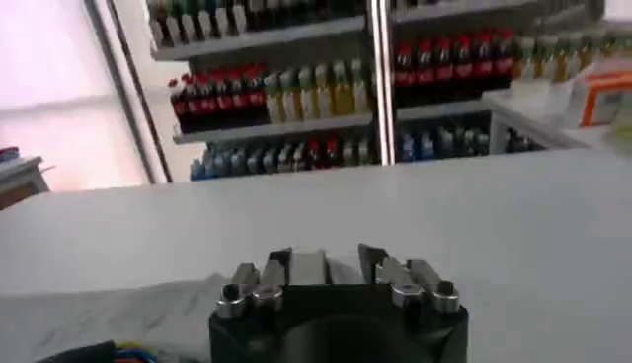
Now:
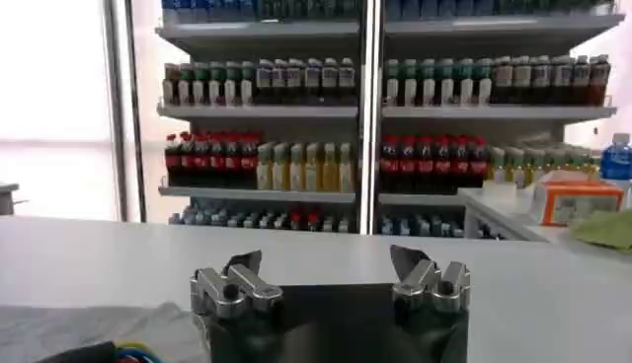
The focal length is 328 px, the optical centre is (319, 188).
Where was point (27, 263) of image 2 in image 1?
[74, 242]
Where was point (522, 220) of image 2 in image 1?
[558, 124]
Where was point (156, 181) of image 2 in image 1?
[169, 131]
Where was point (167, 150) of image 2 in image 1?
[172, 97]
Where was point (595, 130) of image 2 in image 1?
out of view
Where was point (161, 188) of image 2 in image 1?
[175, 138]
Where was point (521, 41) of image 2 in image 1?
out of view
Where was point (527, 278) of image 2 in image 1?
[569, 193]
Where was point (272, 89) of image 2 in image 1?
[267, 11]
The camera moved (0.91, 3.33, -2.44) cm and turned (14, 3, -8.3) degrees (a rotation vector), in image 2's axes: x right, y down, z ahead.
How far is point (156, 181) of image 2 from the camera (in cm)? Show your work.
In image 1: (169, 131)
Lens distortion: small
Without the rotation = (169, 131) rotated by (-14, -3, 8.3) degrees = (155, 189)
Shift in y = 189 - 181 = 8 px, too small to triangulate
Estimated depth: about 217.7 cm
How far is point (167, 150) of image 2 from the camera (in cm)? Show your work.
In image 1: (172, 97)
Lens distortion: small
Without the rotation = (172, 97) rotated by (-14, -3, 8.3) degrees = (167, 157)
Shift in y = 157 - 150 = 7 px, too small to triangulate
Estimated depth: about 148.3 cm
